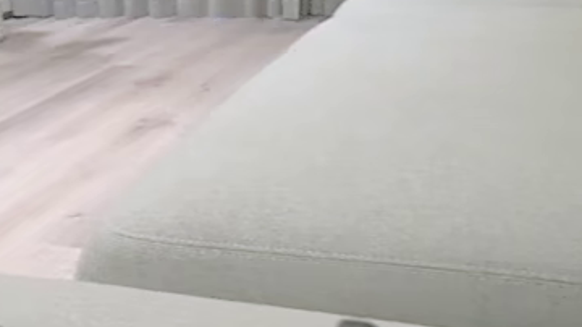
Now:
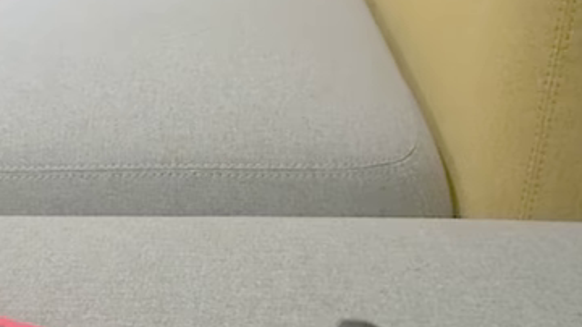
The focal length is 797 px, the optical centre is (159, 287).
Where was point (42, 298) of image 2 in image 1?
out of view
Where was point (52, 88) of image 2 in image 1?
[342, 168]
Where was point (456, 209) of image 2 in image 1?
out of view
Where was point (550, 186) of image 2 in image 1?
out of view
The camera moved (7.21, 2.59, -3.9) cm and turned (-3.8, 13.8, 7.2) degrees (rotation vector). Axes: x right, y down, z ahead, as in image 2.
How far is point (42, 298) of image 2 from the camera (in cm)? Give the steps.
In image 1: out of view, so can't triangulate
Depth: about 38.5 cm
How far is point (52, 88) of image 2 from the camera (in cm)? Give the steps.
In image 1: (342, 168)
Lens distortion: small
With the camera's turn undone = (342, 168) rotated by (3.8, -13.8, -7.2) degrees = (129, 107)
Disparity in x = 129 - 52 = 77 px
Pixels from centre = 129 - 159 = -30 px
Depth = (focal length * move right - pixels from centre * move ahead) / disparity = (797 * 7.21 - (-30) * (-3.9)) / 77 = (5746.37 - 117) / 77 = 5629.37 / 77 = 73.1 cm
